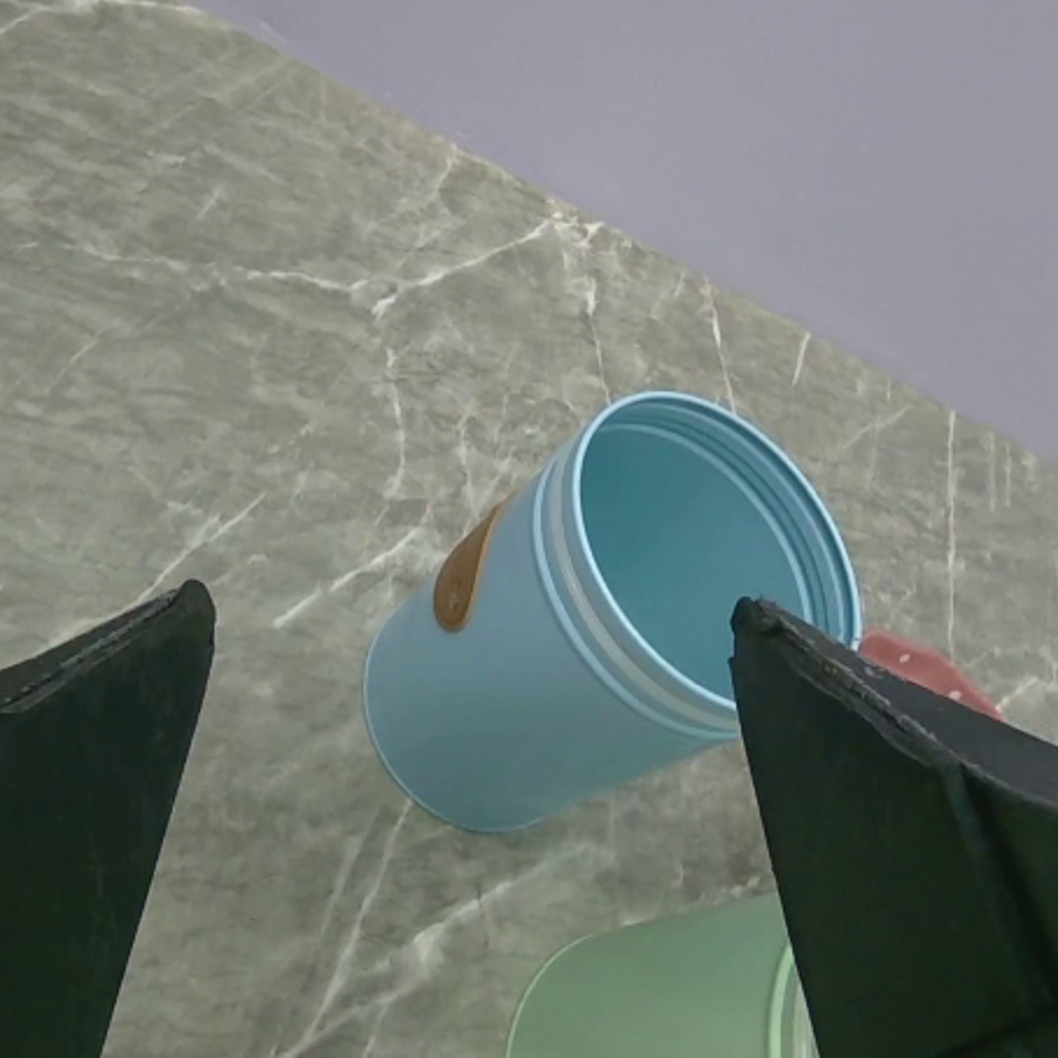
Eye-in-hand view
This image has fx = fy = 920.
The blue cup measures 92 mm across.
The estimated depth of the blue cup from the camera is 262 mm.
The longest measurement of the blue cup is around 184 mm.
